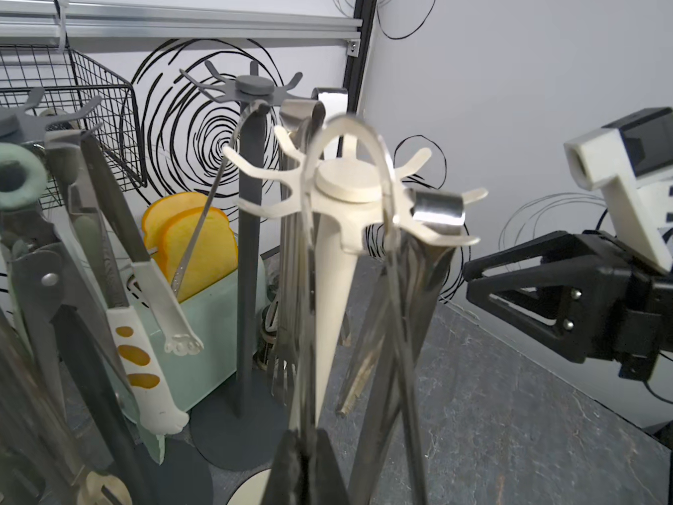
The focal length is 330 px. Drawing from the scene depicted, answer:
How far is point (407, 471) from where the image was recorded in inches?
17.70

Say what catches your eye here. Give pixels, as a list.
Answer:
- cream rack (348, 181)

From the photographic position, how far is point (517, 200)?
0.624 meters

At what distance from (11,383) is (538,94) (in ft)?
2.225

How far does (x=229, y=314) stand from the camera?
428mm

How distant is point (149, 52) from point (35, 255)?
1.352 ft

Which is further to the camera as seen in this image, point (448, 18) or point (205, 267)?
point (448, 18)

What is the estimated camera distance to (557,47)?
1.715 feet

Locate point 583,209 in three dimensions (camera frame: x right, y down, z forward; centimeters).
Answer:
(38.4, -6.3, 56.9)

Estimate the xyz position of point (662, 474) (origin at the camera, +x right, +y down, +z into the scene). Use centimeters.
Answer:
(45.5, 29.3, 51.9)

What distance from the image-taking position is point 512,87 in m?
0.573

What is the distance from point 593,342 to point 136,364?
11.21 inches

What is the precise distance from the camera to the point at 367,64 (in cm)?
71.4

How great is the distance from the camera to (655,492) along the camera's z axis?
497mm

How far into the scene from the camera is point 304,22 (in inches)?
21.61

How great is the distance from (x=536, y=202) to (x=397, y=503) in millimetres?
491

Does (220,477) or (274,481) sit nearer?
(274,481)

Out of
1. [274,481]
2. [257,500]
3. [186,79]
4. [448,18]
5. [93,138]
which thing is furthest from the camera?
[448,18]
